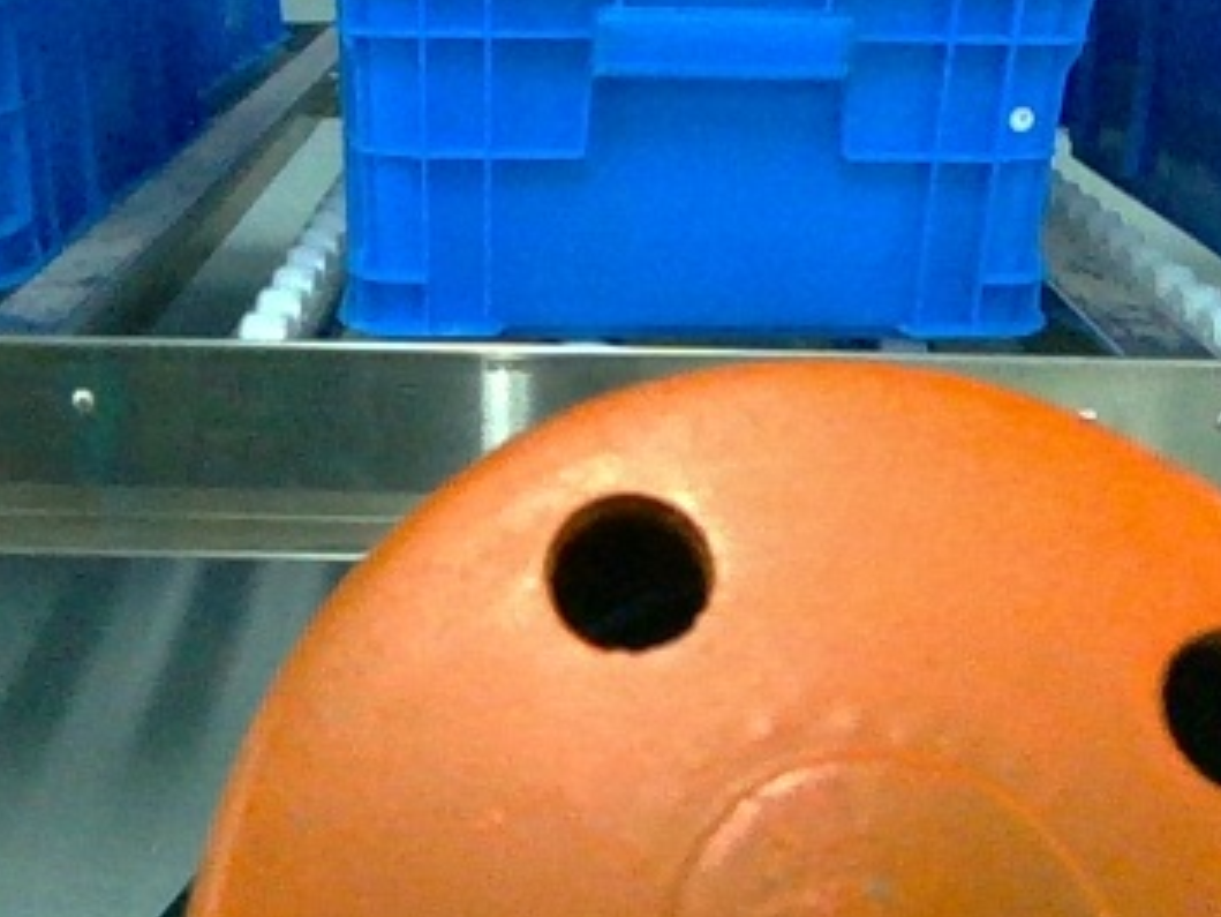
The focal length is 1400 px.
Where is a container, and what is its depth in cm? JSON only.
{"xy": [679, 112], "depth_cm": 57.0}
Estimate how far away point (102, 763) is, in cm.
90.2
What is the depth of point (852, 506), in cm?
7.8
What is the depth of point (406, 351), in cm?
55.2
